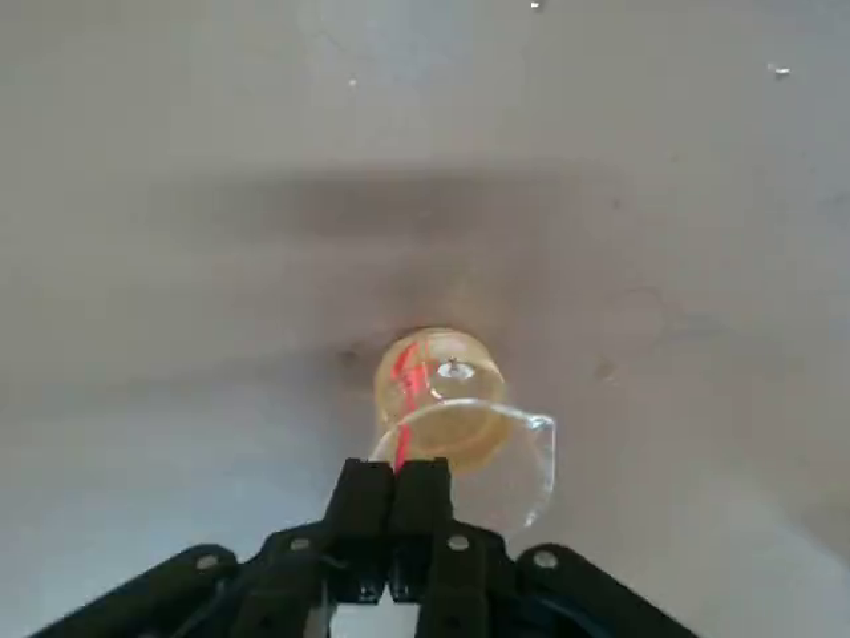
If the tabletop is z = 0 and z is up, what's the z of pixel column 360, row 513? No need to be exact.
Relative to the tabletop, the height of pixel column 360, row 513 is 17 cm.
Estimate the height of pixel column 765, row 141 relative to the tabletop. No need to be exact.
Relative to the tabletop, the height of pixel column 765, row 141 is 0 cm.
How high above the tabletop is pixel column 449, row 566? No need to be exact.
Measured up from the tabletop, pixel column 449, row 566 is at 19 cm.
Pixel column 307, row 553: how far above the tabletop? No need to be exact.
Relative to the tabletop, the height of pixel column 307, row 553 is 19 cm.
